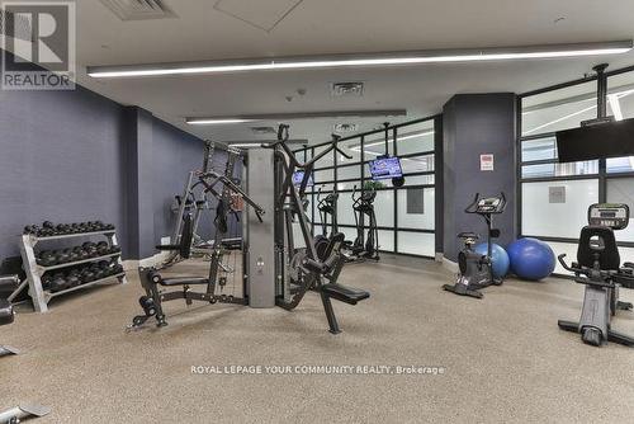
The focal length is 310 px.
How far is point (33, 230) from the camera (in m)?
3.947
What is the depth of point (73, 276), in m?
4.215
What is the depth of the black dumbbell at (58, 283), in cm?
402.0
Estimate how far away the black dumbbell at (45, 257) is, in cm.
393.0
